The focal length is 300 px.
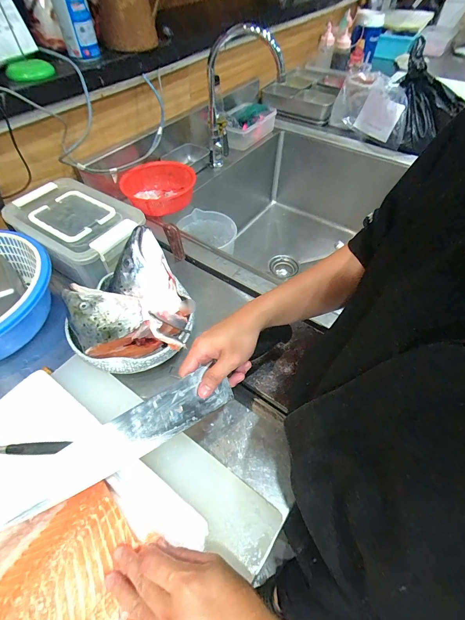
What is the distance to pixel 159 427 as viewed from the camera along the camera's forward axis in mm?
348

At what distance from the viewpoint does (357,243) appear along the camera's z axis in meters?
0.393

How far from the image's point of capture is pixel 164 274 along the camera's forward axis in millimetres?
514

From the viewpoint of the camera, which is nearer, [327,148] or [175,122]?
[175,122]

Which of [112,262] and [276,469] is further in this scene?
[112,262]

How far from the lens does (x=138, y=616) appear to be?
0.847ft

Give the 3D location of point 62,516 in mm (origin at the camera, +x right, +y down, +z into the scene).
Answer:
(-177, 214, 309)

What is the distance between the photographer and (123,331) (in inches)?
17.36

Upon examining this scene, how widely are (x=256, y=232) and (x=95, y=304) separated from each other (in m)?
0.883

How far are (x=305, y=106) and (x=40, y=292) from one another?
1.113 meters

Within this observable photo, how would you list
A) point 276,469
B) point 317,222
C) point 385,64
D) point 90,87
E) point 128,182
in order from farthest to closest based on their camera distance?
1. point 385,64
2. point 317,222
3. point 128,182
4. point 90,87
5. point 276,469

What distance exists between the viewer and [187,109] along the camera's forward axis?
89.9 cm

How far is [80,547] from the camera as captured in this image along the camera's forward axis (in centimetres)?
29.6

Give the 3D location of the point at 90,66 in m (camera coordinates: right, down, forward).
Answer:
(-0.301, -0.518, 0.631)

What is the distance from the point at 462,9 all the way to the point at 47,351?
2562 mm

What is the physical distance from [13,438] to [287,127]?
118.7cm

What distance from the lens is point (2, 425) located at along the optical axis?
39.8cm

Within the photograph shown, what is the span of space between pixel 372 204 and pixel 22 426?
1.253 meters

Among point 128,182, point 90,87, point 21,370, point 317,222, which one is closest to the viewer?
point 21,370

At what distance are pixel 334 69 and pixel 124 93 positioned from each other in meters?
0.956

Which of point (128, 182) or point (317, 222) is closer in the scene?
point (128, 182)

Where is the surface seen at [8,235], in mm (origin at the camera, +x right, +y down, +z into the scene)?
(-427, -143, 566)

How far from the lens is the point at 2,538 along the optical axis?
0.304 meters
